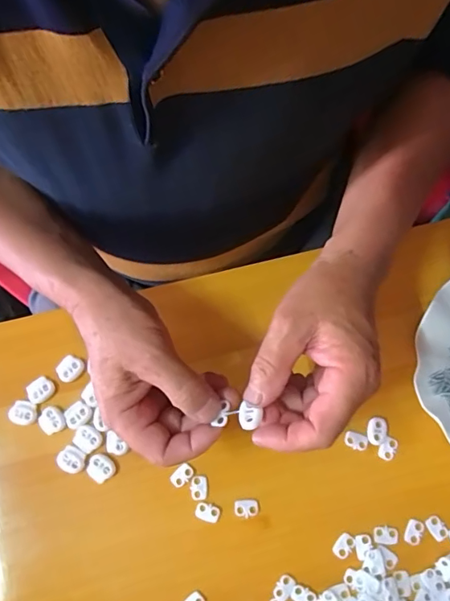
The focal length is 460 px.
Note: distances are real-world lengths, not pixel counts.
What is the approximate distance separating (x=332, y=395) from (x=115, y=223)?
205 mm

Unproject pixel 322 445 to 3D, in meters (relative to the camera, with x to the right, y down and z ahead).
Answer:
(0.057, 0.085, 0.266)

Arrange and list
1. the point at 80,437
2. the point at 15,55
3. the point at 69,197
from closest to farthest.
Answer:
the point at 15,55, the point at 69,197, the point at 80,437

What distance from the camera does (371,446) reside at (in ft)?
1.229

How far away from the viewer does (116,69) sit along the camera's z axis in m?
0.237

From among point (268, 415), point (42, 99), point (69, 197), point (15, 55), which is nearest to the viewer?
point (15, 55)

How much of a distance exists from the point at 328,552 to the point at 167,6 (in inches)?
14.70

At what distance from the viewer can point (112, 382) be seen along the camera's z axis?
0.301m

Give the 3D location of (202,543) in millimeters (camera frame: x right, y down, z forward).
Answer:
(-18, 196, 366)

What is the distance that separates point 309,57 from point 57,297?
0.731ft

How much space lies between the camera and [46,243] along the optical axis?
1.136 feet

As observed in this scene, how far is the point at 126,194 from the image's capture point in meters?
0.324

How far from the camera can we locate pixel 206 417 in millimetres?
306

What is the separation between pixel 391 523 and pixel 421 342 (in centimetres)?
14.7

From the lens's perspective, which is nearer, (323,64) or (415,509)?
(323,64)

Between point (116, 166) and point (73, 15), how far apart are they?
0.325ft

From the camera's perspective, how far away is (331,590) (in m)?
0.346

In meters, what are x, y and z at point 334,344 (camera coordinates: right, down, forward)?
(0.067, 0.027, 0.278)

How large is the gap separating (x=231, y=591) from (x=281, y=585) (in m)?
0.039

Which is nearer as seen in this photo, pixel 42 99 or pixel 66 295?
pixel 42 99

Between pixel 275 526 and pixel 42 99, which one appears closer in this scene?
pixel 42 99

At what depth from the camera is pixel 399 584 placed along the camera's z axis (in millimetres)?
344

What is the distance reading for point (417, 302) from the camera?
1.341 ft
